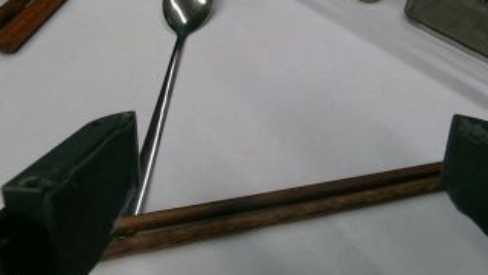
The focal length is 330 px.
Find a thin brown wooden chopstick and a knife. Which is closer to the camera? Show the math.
Thin brown wooden chopstick: at (156, 231), depth ≈ 13.9 cm
Knife: at (12, 35), depth ≈ 22.7 cm
Compare the depths: 13.9 < 22.7
Closer: thin brown wooden chopstick
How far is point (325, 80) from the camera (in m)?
0.186
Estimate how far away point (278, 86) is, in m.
0.187
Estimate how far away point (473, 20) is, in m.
0.175
